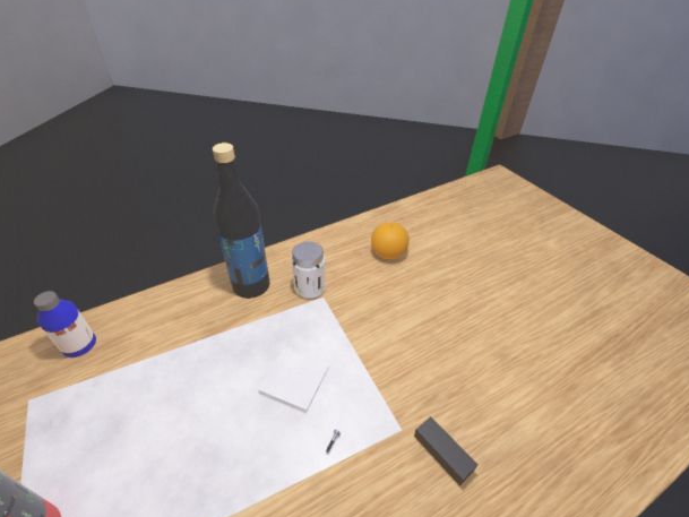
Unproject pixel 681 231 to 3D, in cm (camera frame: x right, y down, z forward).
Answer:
(178.7, -14.5, 215.1)

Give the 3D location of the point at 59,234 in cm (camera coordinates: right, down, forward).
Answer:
(-147.4, -12.3, 204.7)

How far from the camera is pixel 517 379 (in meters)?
0.663

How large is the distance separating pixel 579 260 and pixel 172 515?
880 mm

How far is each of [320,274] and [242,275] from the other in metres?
0.144

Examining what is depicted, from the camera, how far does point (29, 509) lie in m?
0.447

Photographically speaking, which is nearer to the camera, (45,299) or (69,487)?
(69,487)

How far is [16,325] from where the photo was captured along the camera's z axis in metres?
1.626

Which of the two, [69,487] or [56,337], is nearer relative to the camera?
[69,487]

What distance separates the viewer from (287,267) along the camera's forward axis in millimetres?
846

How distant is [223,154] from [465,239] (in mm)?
575

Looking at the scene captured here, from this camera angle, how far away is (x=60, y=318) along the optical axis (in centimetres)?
62.3

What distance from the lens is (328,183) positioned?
2.435m

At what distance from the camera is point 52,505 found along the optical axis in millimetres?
504

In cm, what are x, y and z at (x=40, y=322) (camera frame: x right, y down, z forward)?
(-47.7, 10.1, 62.0)

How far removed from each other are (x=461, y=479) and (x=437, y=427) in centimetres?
7.1

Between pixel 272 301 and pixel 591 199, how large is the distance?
2.271 m

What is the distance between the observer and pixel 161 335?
0.714 m

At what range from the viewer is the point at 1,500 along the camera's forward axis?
40.7cm

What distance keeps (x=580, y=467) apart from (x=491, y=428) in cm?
12.3
